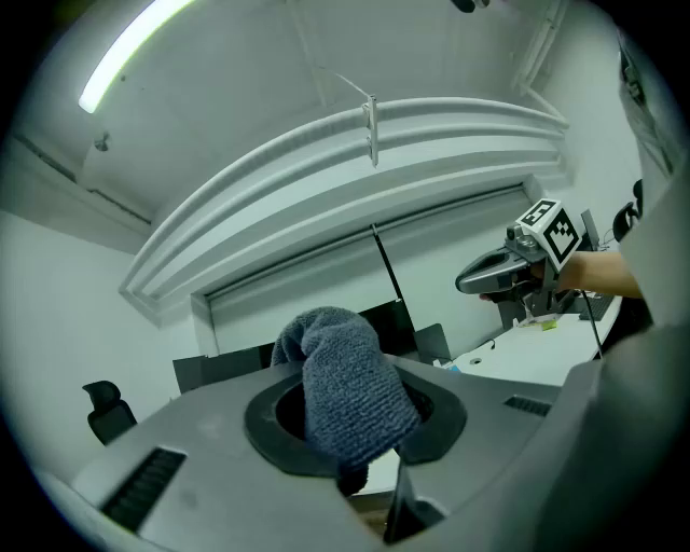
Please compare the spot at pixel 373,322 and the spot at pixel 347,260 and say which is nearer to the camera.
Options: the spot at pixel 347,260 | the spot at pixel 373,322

the spot at pixel 373,322

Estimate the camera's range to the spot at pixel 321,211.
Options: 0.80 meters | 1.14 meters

1.14 meters

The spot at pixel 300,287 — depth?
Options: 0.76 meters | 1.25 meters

1.25 meters

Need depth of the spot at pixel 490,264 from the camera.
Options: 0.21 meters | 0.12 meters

0.21 meters

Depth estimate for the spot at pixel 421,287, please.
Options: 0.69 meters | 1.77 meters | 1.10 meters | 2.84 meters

1.10 meters

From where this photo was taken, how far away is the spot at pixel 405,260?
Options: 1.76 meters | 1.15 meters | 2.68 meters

1.15 meters

